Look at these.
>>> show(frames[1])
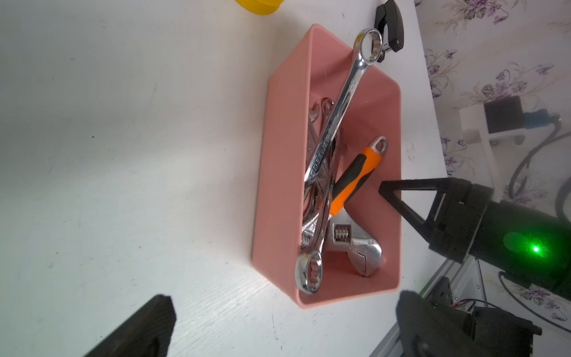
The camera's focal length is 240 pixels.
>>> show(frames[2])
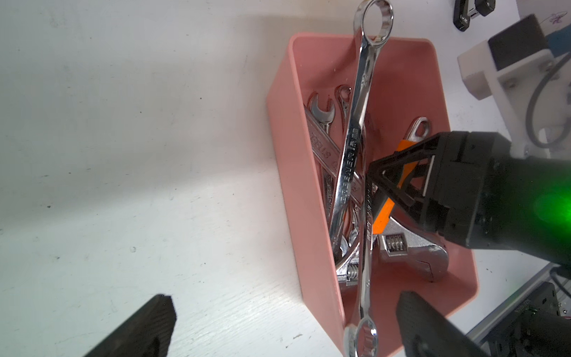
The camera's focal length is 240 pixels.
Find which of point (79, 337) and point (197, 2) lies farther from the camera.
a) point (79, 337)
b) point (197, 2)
b) point (197, 2)
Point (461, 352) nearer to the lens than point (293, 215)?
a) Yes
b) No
a) Yes
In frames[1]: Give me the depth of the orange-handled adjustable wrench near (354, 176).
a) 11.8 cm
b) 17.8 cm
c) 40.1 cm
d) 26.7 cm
d) 26.7 cm
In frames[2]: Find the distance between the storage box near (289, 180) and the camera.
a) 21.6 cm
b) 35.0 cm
a) 21.6 cm
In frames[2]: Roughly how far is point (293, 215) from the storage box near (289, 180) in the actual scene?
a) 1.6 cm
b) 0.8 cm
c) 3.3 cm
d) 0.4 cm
c) 3.3 cm
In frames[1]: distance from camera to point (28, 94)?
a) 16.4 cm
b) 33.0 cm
a) 16.4 cm
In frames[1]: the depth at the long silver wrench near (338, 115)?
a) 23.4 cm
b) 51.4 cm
a) 23.4 cm
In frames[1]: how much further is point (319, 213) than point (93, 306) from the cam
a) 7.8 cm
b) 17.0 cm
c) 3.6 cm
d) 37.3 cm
a) 7.8 cm
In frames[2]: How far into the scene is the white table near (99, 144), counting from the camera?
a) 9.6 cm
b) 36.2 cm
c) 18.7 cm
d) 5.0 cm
c) 18.7 cm
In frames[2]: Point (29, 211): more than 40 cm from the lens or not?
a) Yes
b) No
b) No
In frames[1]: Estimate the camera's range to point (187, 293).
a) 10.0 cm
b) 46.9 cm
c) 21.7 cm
c) 21.7 cm
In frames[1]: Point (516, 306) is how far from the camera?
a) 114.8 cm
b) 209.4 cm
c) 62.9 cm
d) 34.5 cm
c) 62.9 cm
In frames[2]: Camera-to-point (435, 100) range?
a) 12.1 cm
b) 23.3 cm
b) 23.3 cm
